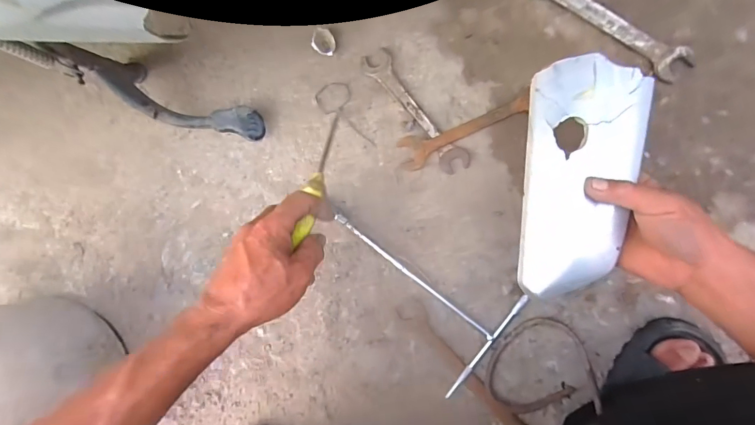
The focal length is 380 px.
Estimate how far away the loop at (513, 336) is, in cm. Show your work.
Edge pixels: (485, 379), (597, 379)
Actual span parallel to the image plane ≈ 13.4 cm
Span in the image = 597 − 485 = 112 px
Depth = focal length × actual span / span in the image = 380 × 13.4 / 112 = 45.5 cm
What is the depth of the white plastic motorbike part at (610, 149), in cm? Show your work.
Edge pixels: (592, 53), (575, 290)
Actual span parallel to the image plane ≈ 22.6 cm
Span in the image = √((592 − 575)² + (290 − 53)²) = 238 px
Depth = focal length × actual span / span in the image = 380 × 22.6 / 238 = 36.1 cm
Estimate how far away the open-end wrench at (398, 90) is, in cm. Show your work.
Edge pixels: (374, 53), (464, 168)
Actual span parallel to the image plane ≈ 18.9 cm
Span in the image = √((464 − 374)² + (168 − 53)²) = 146 px
Depth = focal length × actual span / span in the image = 380 × 18.9 / 146 = 49.2 cm
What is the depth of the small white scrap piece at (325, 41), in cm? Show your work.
Edge pixels: (323, 27), (323, 55)
Actual span parallel to the image plane ≈ 3.6 cm
Span in the image = 55 − 27 = 28 px
Depth = focal length × actual span / span in the image = 380 × 3.6 / 28 = 48.9 cm
